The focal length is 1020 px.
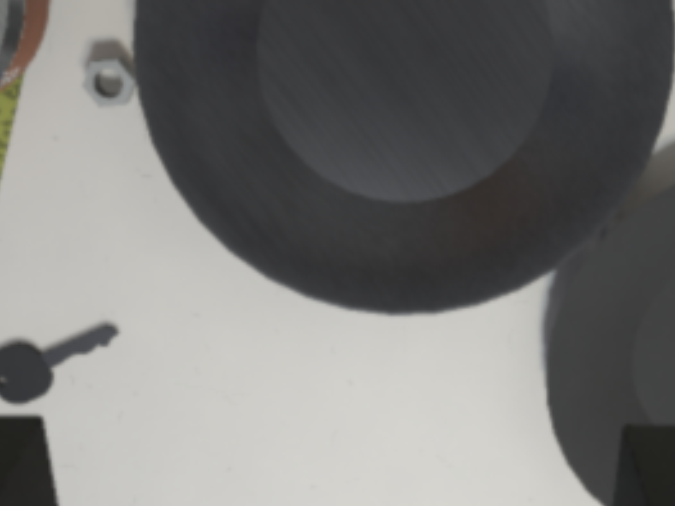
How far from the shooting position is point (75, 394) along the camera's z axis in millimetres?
416

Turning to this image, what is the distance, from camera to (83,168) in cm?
38.6

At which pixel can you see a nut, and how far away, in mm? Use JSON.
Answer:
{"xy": [98, 91], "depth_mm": 371}

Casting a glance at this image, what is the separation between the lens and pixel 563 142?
366 mm

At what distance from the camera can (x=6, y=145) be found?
38.7 centimetres

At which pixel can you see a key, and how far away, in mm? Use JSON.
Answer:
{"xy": [37, 366], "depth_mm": 409}

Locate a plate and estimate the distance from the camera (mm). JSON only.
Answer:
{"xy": [404, 39], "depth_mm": 362}
